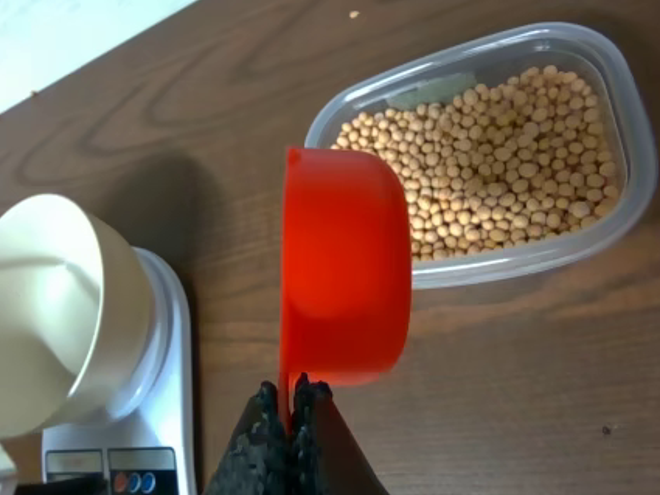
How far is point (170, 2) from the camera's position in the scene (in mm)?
469

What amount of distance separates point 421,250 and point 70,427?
31.3 centimetres

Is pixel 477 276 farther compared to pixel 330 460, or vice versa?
pixel 477 276

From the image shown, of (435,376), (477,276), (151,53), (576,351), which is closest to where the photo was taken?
(477,276)

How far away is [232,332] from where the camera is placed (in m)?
0.368

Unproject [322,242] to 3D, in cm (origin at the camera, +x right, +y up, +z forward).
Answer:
(-0.2, 0.1, 10.4)

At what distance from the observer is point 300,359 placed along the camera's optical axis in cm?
10.3

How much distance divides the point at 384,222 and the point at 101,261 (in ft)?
0.791

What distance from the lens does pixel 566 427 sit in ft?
0.888

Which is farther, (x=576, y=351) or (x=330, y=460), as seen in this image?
(x=576, y=351)

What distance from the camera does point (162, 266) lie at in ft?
1.271

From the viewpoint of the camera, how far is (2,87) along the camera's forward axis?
54.2 centimetres

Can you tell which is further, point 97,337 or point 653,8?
point 653,8

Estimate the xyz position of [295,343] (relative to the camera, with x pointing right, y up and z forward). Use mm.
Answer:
(-7, -19, 102)

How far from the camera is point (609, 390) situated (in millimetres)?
267

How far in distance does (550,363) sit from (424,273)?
0.310 feet

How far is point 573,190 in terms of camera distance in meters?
0.248

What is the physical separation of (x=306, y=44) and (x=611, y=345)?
11.77 inches

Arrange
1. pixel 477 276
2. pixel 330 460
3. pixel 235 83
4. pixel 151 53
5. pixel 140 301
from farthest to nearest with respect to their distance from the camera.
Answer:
1. pixel 151 53
2. pixel 235 83
3. pixel 140 301
4. pixel 477 276
5. pixel 330 460

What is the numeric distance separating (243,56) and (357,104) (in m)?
0.188

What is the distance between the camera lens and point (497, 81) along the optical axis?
276 millimetres

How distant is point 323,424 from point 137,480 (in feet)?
1.094

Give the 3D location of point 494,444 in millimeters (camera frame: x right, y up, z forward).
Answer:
(88, -107, 282)
